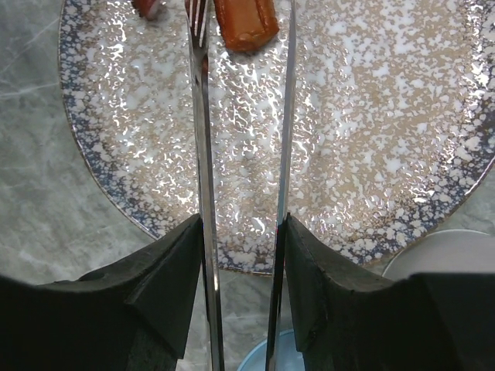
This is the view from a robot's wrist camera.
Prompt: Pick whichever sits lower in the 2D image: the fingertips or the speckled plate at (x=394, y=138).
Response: The fingertips

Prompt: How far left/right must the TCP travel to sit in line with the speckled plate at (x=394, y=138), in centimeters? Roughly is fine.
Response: Right: 9 cm

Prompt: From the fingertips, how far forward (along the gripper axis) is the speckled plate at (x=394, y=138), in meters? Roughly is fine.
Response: ~0.06 m

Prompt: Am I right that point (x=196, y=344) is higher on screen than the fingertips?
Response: No

